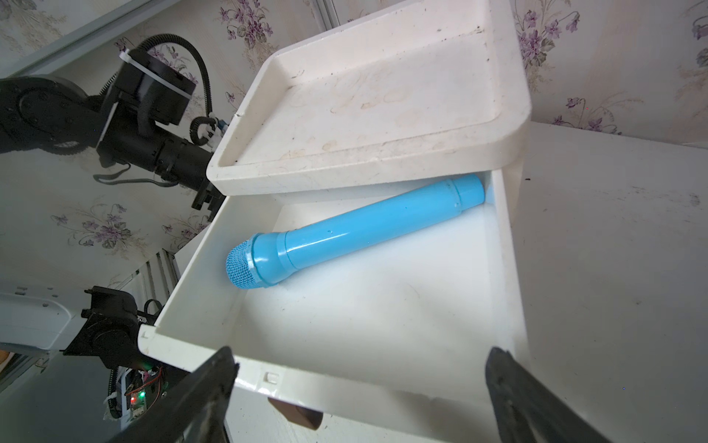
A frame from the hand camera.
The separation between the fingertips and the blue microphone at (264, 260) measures 0.146 m.
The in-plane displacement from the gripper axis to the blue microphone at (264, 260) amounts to 0.082 m to the left and 0.038 m down.
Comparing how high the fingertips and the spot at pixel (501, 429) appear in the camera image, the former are higher.
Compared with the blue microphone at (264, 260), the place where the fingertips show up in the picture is lower.
